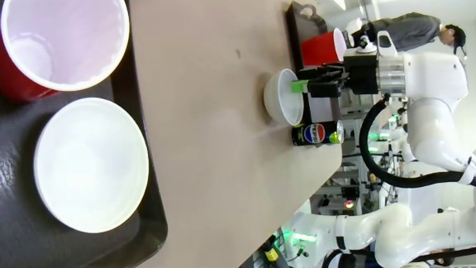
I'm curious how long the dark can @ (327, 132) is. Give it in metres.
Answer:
around 0.120 m
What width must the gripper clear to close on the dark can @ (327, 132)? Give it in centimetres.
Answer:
Maybe 4.8 cm.
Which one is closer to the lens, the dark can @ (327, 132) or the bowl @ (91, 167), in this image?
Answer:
The closer one is the bowl.
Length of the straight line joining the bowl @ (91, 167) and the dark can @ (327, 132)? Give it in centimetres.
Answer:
Straight line: 50.4 cm.
